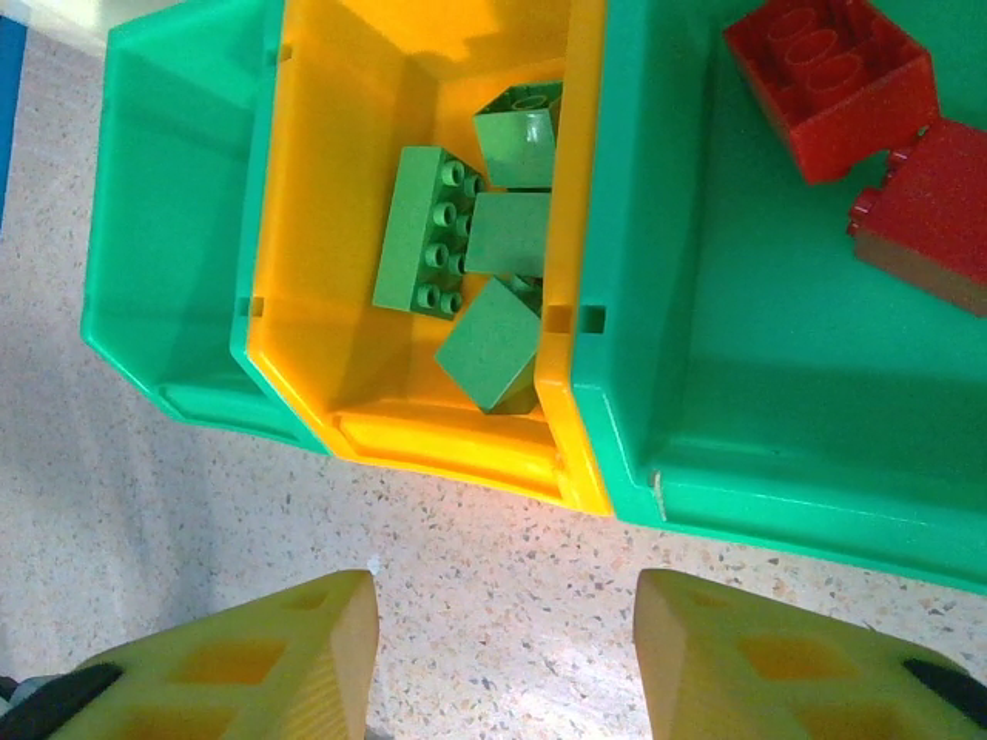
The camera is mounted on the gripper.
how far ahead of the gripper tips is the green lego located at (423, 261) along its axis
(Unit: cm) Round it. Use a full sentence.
Counting only the direction the gripper points, the green lego located at (423, 261) is ahead of the jaw tips by 16 centimetres.
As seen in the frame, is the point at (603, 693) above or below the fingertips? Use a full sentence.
The point at (603, 693) appears below the fingertips in the frame.
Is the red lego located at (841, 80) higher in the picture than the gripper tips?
Yes.
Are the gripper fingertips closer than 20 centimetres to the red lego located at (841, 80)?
Yes
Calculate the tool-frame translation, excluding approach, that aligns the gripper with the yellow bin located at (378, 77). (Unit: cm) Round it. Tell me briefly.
Shift 5 centimetres left and 7 centimetres up.
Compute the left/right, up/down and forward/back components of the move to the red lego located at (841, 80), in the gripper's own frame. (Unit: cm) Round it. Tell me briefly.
Go 9 centimetres right, 7 centimetres up and 11 centimetres forward.
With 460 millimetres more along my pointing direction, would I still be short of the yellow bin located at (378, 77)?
No
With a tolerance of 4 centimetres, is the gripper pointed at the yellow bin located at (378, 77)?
No
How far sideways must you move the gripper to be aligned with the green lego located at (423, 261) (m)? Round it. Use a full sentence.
Centering the tool tip on the green lego located at (423, 261) calls for a sideways translation of 0.03 metres left.
